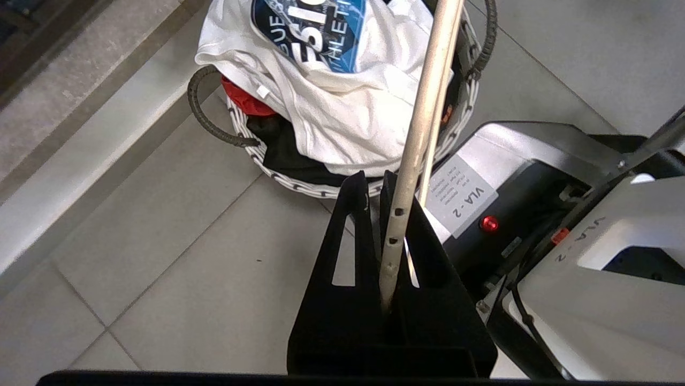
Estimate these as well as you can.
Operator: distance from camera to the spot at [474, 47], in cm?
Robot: Around 49.4 cm.
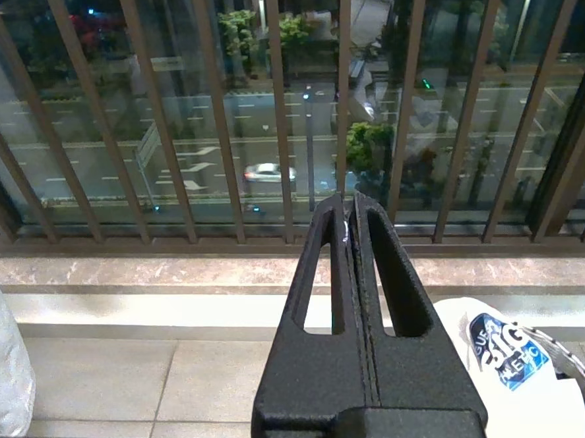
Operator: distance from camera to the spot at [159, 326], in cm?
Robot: Around 131.5 cm.
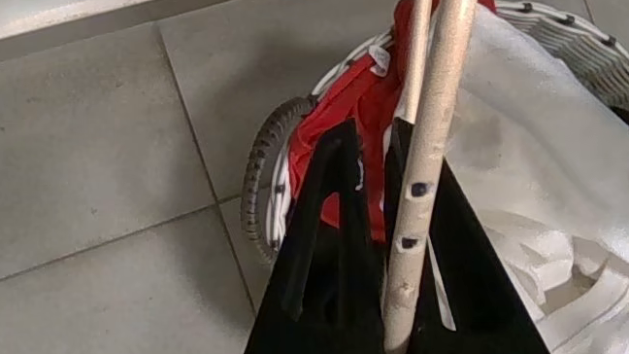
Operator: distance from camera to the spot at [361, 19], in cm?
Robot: Around 86.3 cm.
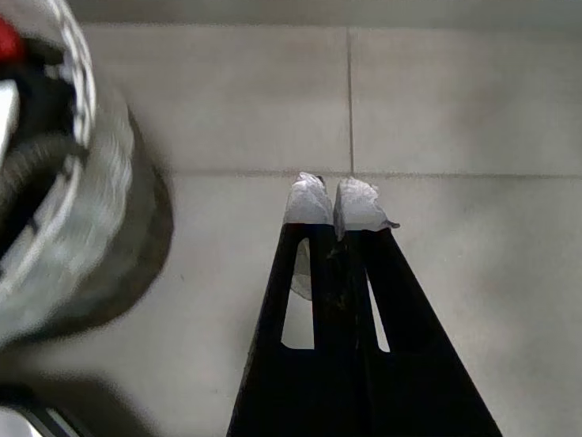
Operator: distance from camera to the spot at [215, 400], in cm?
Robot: Around 64.6 cm.
